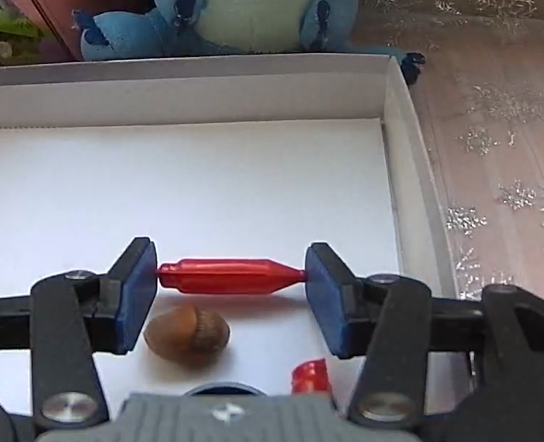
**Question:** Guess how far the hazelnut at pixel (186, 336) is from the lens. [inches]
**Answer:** 6.1 inches

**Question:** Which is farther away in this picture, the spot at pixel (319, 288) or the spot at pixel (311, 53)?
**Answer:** the spot at pixel (311, 53)

